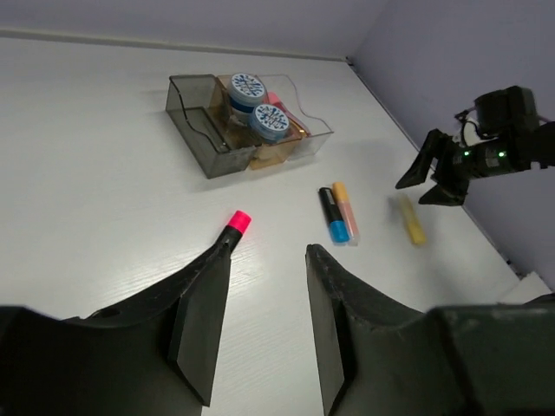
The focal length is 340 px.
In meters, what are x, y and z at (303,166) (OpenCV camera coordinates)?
(0.044, -0.084, 0.619)

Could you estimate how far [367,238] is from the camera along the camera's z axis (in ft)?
1.920

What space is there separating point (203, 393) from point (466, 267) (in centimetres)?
67.9

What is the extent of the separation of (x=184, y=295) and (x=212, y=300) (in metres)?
0.029

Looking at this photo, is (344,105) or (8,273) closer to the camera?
(8,273)

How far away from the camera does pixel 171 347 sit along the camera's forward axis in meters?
0.074

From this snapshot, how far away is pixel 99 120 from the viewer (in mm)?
492

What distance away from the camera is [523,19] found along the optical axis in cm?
67.1

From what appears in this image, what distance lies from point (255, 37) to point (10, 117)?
0.533 metres

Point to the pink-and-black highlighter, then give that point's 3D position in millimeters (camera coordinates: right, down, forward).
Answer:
(239, 220), at (-56, 11, 474)

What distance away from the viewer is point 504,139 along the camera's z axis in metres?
0.479

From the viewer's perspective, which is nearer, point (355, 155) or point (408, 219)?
point (408, 219)

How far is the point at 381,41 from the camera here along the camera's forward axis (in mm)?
928

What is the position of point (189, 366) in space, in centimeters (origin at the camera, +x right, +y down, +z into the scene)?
(-2.3, 4.0, 8.7)

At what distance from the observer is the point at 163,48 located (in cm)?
66.4

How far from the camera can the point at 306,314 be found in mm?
457

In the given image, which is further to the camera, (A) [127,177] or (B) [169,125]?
(B) [169,125]

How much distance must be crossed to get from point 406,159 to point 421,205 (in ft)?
0.439
